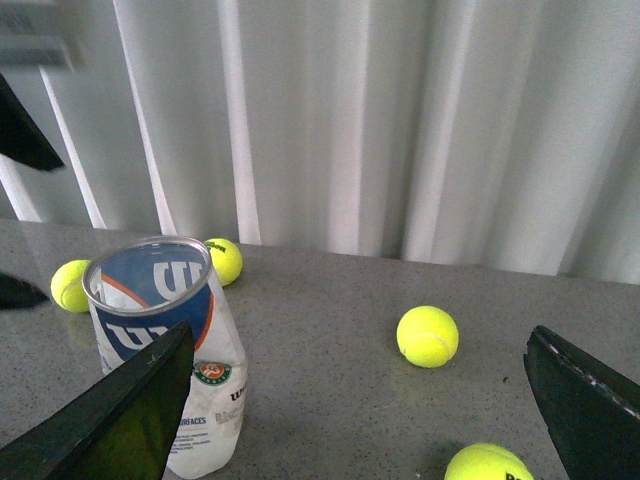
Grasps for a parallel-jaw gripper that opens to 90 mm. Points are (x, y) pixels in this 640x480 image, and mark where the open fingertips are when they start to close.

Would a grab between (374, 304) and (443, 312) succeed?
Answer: No

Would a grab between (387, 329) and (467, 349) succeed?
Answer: Yes

